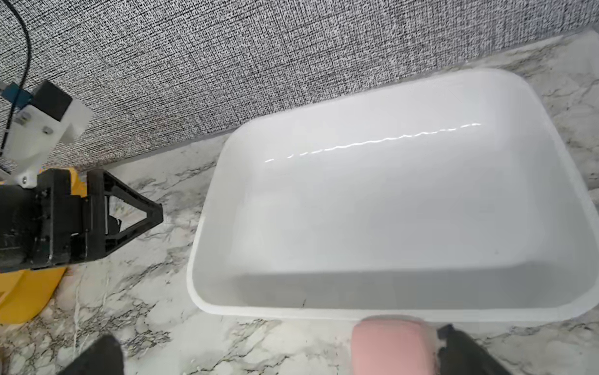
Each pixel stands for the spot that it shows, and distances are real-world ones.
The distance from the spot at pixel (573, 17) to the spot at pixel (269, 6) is 42.2 cm.
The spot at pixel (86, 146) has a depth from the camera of 67.1 cm.
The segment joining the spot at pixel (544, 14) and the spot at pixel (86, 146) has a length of 83.3 cm.
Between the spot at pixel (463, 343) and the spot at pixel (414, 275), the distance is 26.4 cm.
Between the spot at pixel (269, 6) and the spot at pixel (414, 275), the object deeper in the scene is the spot at pixel (269, 6).
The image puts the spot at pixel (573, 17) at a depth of 46.3 cm.
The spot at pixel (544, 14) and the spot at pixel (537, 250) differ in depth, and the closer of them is the spot at pixel (537, 250).
